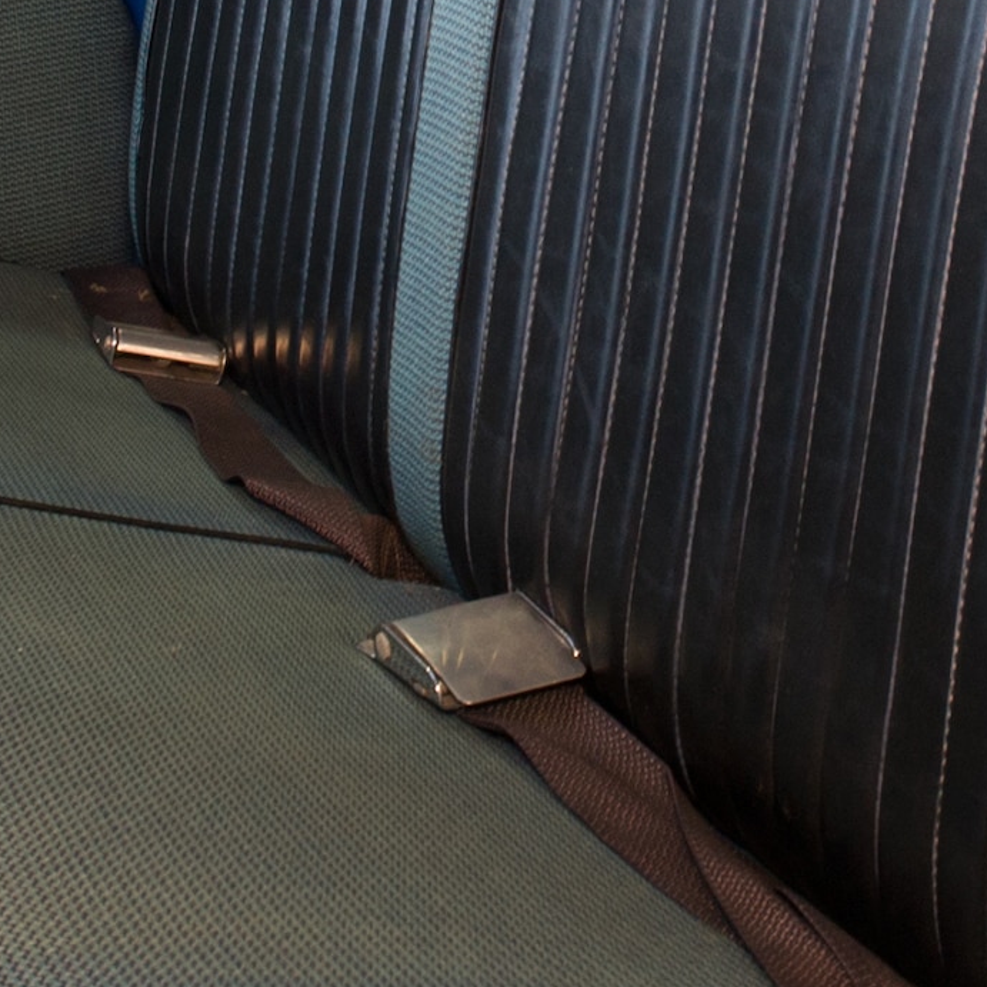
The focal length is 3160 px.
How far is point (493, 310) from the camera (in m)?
1.247
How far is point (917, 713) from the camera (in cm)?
102.7
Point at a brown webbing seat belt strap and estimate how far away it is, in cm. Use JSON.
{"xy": [247, 437], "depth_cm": 144.4}
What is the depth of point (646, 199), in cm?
116.1
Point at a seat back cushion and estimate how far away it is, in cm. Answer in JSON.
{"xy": [799, 146], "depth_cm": 108.4}
